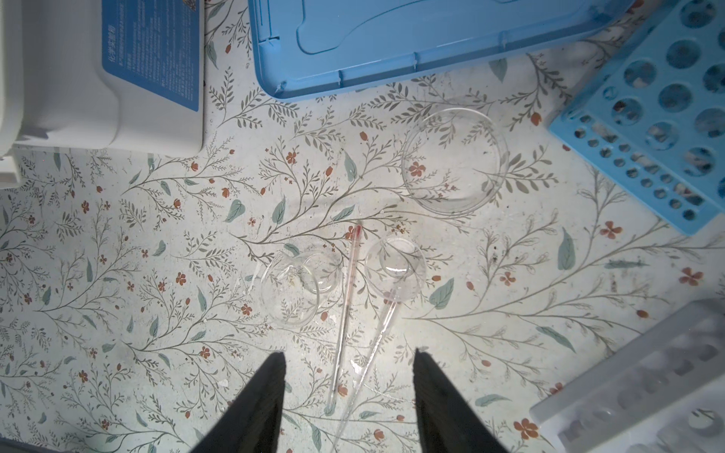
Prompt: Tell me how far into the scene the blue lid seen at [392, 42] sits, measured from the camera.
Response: Approximately 24.7 cm

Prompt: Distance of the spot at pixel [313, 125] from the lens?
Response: Approximately 27.9 cm

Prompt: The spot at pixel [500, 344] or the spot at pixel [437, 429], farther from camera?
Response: The spot at pixel [500, 344]

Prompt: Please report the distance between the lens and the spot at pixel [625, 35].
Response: Approximately 20.4 cm

